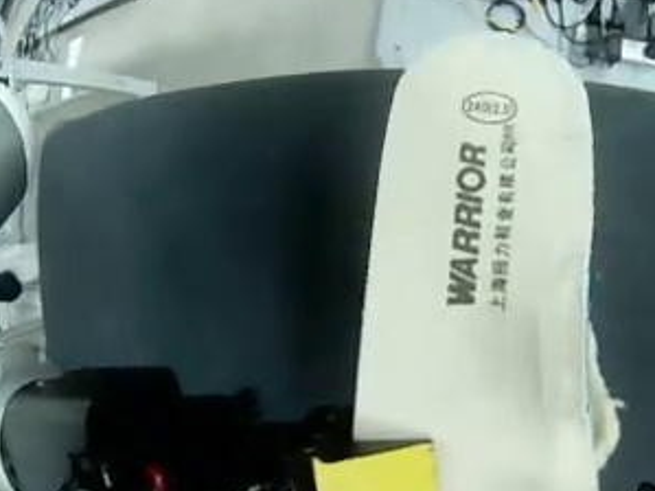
Question: Using depth, how far is point (491, 226) from point (476, 281), in centimetres? Digits only.
Answer: 1.7

Question: Assess if point (209, 29) is at a larger distance from the camera than point (476, 281). True or false?
Answer: True

Question: Measure how much further back point (191, 158) is relative to point (642, 161). (Unit: centimetres) Digits only.
Answer: 15.3

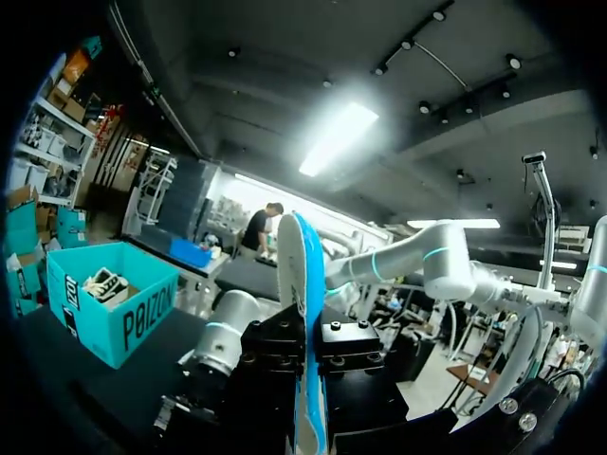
Question: Using depth, how far is point (419, 162) from point (379, 162), in centimetres? Digits only.
Answer: 66.9

Question: Assess if point (458, 164) is at a larger distance from the camera than point (390, 181). True or false?
Answer: False

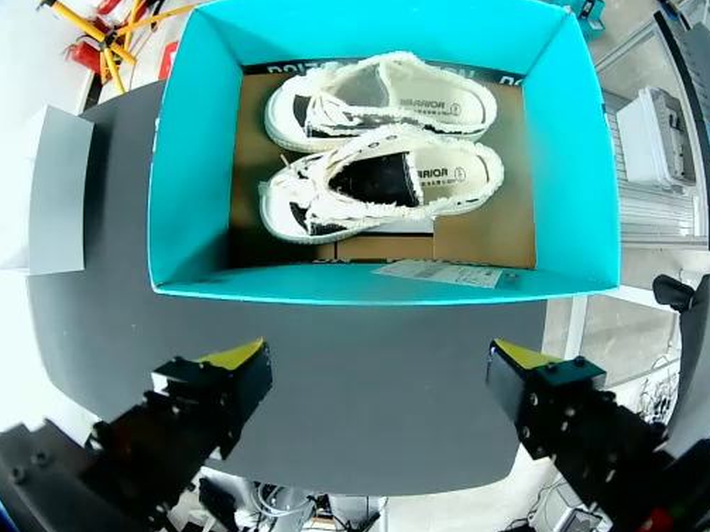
Question: Using depth, how far is point (532, 72) from point (174, 384), in centimetres? Digits only.
Answer: 43.0

Question: Assess if point (410, 174) is at a larger distance from the camera than point (582, 380). True or false?
Answer: True

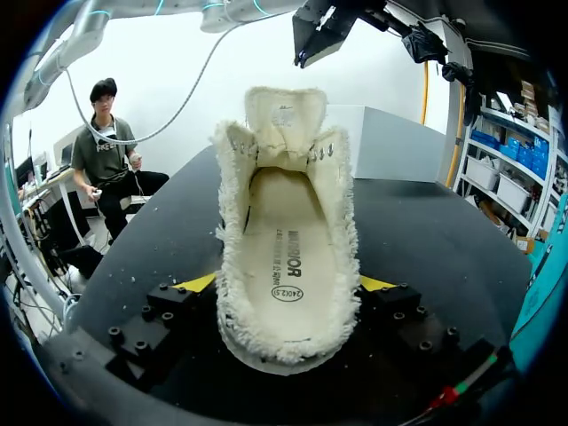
Question: Using depth, how far is point (257, 145) from point (349, 77), in centimetres? Digits only.
Answer: 164.6

Question: Assess if point (349, 77) is at a larger distance from the camera than point (257, 145). True or false?
Answer: True

